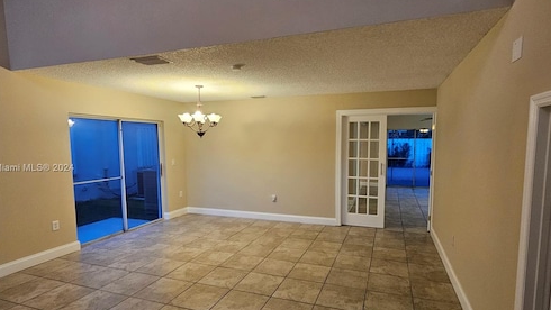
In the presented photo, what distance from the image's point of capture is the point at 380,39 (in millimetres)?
2451

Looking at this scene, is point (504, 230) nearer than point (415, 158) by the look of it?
Yes

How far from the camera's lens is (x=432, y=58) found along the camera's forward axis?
114 inches

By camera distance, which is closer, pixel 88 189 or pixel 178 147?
pixel 88 189

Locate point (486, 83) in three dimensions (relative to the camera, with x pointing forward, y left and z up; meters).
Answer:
(2.17, -1.67, 0.56)

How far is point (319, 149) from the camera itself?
5.21 metres

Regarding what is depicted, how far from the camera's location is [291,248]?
13.6 feet

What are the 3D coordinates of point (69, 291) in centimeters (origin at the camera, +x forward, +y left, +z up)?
(311, 221, -148)

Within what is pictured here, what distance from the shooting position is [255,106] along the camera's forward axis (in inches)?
223

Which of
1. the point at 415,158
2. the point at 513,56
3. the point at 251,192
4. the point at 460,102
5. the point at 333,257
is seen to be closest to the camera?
the point at 513,56

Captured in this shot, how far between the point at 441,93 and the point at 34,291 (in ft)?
18.5

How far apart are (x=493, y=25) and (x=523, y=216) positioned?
4.78 ft

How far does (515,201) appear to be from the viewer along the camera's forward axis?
5.22 ft

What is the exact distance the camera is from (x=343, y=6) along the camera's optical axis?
2.22 m

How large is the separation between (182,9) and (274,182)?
11.6 feet

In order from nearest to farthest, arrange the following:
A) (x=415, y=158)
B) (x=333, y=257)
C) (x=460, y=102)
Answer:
(x=460, y=102) < (x=333, y=257) < (x=415, y=158)

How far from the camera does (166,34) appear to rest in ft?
9.11

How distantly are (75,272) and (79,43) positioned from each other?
106 inches

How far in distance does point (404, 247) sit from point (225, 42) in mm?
3637

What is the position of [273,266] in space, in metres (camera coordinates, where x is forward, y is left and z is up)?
(3.55, 0.01, -1.43)

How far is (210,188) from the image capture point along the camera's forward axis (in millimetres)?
6177

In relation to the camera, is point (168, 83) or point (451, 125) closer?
point (451, 125)

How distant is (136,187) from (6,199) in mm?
2153
